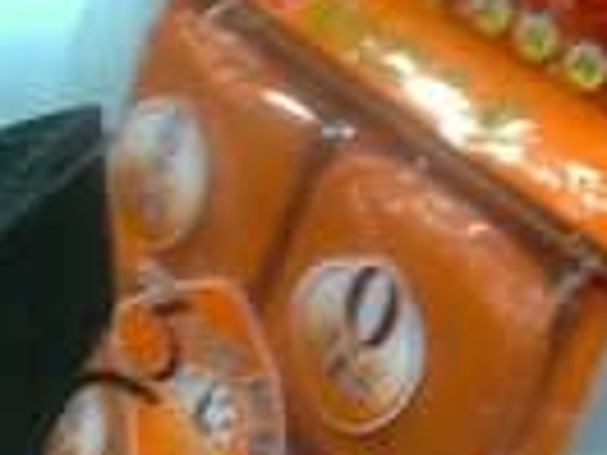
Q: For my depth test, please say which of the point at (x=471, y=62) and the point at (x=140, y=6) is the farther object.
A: The point at (x=140, y=6) is more distant.
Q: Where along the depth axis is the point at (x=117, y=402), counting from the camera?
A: It's about 255 mm away.
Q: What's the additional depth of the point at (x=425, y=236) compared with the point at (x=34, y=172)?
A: 114 mm.
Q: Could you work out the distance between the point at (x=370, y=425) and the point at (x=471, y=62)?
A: approx 77 mm
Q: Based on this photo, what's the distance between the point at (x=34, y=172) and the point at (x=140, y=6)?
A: Around 173 mm.
